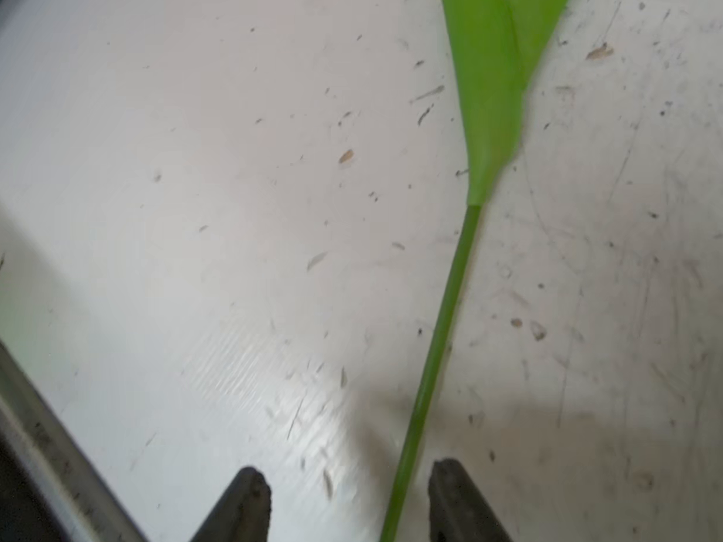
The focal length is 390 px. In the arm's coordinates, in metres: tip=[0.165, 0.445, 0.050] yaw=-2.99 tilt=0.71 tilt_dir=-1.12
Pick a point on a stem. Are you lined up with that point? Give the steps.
Stem: pixel (404, 472)
Where the gripper would land if lowered straight down: (371, 452)
Offset right in the picture ≈ 0.010 m
Offset up in the picture ≈ -0.006 m
Picture right, in the arm's axes = (cos(yaw), sin(yaw)) = (cos(-2.99), sin(-2.99)) = (-0.989, -0.151)
Picture up, in the arm's axes = (-sin(yaw), cos(yaw)) = (0.151, -0.989)
Move = offset right × picture right + offset up × picture up = 0.010 × (-0.989, -0.151) + (-0.006) × (0.151, -0.989) = (-0.011, 0.004) m
Goal = tip + move = (0.165, 0.445) + (-0.011, 0.004) = (0.154, 0.449) m
Distance to move = √((-0.011)² + 0.004²) = 0.012 m
Lined up (within 0.02 m)? 0.012 < 0.02, so yes
